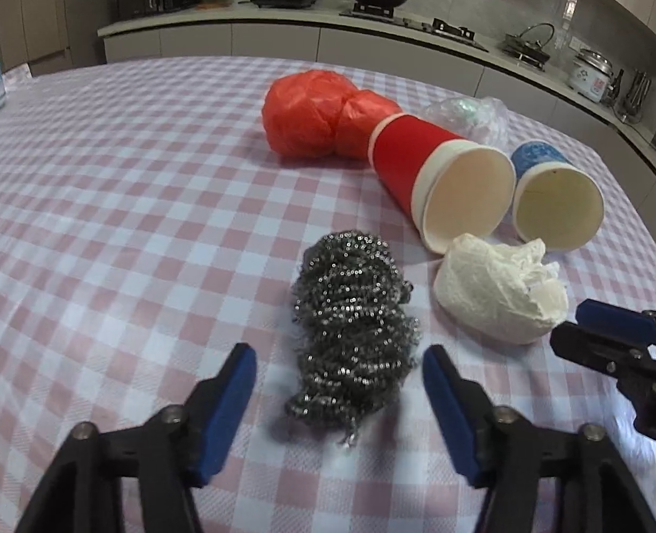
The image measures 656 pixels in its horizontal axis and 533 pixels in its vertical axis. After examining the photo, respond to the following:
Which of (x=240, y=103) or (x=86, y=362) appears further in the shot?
(x=240, y=103)

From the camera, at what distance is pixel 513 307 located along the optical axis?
5.26 inches

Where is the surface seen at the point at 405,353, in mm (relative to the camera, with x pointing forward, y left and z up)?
(112, -28, -31)

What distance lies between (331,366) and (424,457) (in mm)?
60

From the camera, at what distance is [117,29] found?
1.168 metres

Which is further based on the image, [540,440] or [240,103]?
[240,103]

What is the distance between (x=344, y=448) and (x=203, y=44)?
1785 millimetres

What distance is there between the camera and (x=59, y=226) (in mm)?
169

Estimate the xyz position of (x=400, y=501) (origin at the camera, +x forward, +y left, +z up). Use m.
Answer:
(0.102, -0.028, -0.092)

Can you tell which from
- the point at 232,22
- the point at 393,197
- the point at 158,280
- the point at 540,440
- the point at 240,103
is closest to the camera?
the point at 540,440

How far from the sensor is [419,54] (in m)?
1.207

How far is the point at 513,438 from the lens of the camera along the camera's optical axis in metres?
0.064

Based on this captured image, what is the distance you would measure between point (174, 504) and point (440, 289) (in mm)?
151

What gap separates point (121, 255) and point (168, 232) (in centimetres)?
3.2

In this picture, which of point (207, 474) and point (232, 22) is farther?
point (232, 22)

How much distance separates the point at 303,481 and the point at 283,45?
5.347 ft

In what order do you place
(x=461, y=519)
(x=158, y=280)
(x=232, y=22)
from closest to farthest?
(x=461, y=519) < (x=158, y=280) < (x=232, y=22)

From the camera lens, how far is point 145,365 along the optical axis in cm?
12.5

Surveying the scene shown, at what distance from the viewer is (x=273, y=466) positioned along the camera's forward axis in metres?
0.107

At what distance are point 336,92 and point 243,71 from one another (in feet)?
0.788

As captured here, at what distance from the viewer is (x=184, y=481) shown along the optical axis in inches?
2.27

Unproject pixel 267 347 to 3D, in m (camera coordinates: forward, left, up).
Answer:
(0.140, 0.027, -0.036)

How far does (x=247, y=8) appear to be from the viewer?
4.070ft
